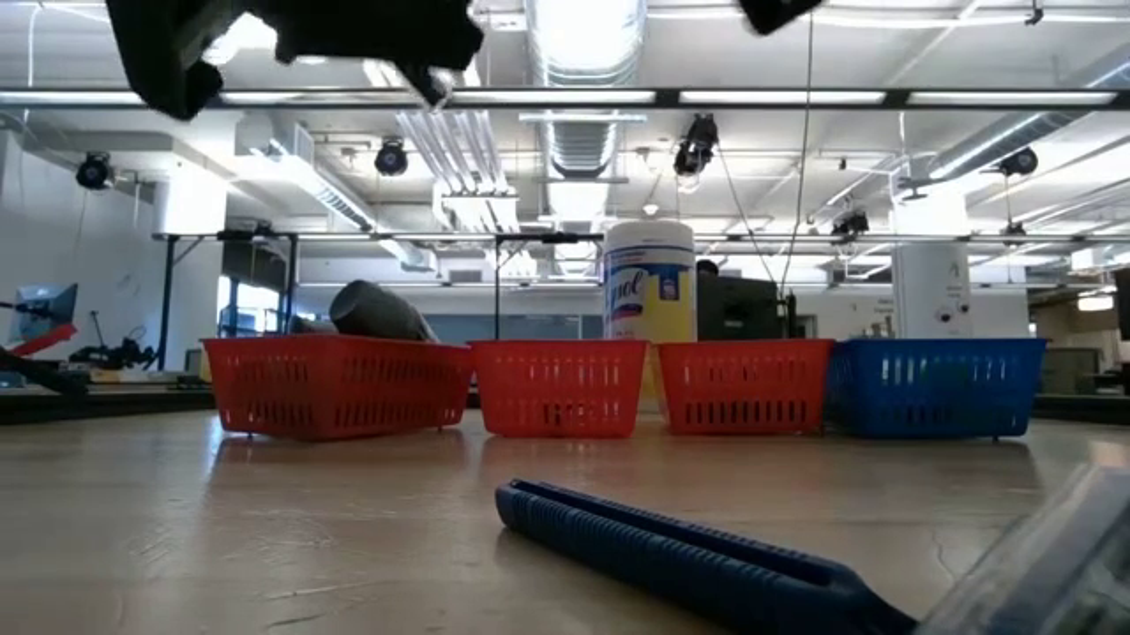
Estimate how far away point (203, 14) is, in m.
0.199
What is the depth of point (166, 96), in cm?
20.2
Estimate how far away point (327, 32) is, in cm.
24.5
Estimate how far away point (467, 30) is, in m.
0.260
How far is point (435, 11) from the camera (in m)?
0.258
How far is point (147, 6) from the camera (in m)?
0.174
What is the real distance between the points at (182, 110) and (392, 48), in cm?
8.8
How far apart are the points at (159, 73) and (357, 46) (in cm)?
8.1
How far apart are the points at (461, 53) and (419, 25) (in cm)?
2.1
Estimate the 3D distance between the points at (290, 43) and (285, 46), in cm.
0.3
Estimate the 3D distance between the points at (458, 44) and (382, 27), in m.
0.032
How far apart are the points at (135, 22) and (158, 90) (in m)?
0.026
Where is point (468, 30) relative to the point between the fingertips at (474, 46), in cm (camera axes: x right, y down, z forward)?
-0.2, -0.7, 0.0
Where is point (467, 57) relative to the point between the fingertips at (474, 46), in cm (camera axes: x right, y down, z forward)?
-0.2, 0.7, -0.4
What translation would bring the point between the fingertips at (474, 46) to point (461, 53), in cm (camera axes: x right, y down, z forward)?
-0.5, 0.6, -0.6
